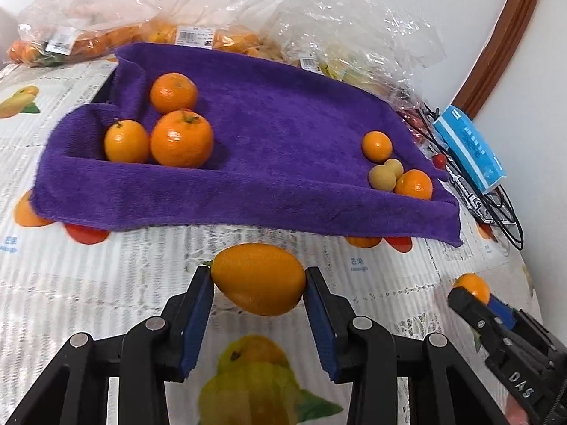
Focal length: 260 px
Operator: Nearer to camera: the tablecloth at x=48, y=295, or the purple towel?
Robot: tablecloth
Operator: Quick check: width of the oval orange kumquat, in centimeters?
Robot: 4.0
